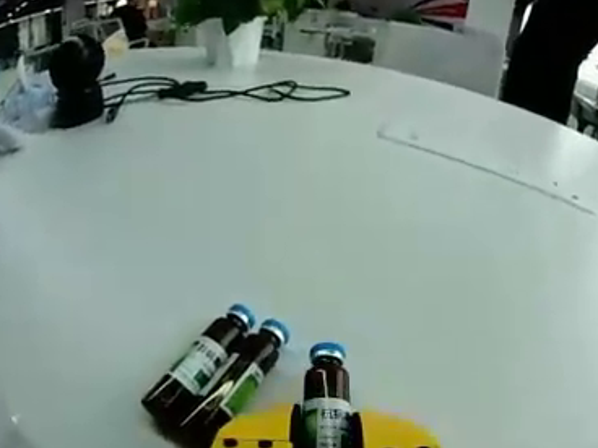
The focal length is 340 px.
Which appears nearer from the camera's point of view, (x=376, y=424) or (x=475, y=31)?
(x=376, y=424)

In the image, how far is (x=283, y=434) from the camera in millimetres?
81

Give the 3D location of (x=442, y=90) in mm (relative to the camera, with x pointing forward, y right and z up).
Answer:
(745, 345, 337)

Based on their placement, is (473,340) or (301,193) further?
(301,193)

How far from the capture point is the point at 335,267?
21.2cm

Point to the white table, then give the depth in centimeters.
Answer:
(454, 267), 21.6 centimeters

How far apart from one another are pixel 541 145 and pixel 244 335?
1.964 ft

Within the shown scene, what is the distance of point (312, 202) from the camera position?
10.77 inches

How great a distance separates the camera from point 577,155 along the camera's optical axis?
48.9 centimetres

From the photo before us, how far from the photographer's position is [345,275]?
0.206 meters

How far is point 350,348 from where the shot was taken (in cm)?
16.2

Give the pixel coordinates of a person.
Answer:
[567,15]

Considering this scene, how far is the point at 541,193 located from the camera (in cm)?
32.5

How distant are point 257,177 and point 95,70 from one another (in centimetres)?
35.7

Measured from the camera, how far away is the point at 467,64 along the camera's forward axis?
104.2cm

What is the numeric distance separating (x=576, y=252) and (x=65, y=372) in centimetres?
39.0

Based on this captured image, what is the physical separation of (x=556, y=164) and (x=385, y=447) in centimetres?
53.2

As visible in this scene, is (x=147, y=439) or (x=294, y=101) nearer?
(x=147, y=439)

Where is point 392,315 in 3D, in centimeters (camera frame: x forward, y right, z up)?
(18.0, 5.1, -5.1)
